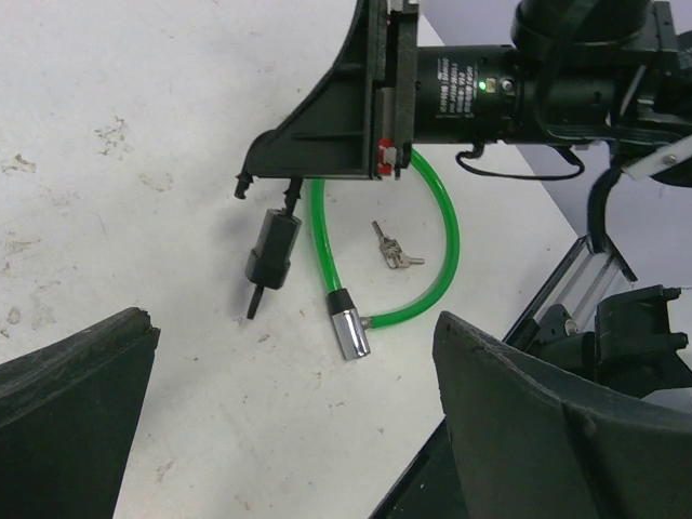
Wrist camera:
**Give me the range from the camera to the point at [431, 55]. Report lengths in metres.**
0.262 metres.

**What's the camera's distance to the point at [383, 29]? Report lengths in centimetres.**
25.2 centimetres.

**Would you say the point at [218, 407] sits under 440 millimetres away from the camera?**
Yep.

